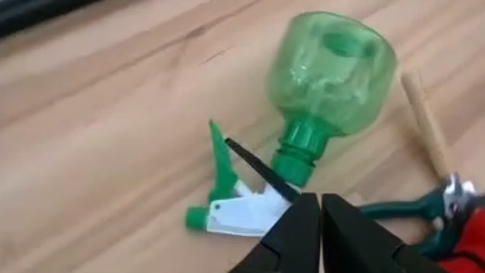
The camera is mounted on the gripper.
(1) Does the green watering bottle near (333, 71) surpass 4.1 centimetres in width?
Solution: yes
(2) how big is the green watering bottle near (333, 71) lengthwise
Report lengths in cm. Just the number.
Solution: 11.9
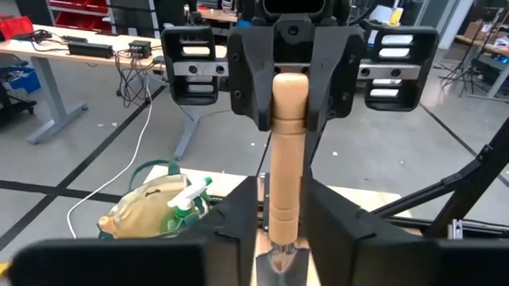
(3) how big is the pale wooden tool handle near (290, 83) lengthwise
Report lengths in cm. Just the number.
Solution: 9.3
